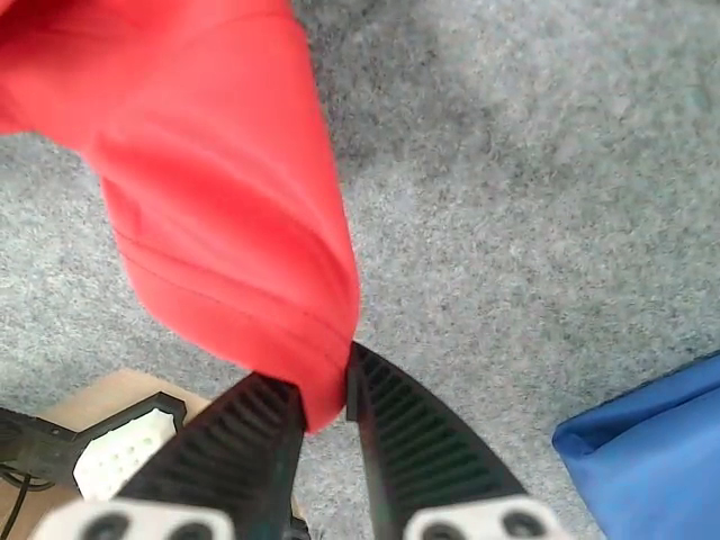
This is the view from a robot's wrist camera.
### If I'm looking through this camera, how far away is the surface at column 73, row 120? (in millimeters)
157 millimeters

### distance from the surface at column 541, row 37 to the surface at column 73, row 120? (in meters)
0.155 meters

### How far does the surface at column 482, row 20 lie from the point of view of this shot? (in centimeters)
17.2 centimeters

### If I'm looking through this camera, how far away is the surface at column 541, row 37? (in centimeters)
17.5 centimeters

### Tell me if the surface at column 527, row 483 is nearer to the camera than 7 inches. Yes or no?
no

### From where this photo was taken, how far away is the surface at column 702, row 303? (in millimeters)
218 millimeters

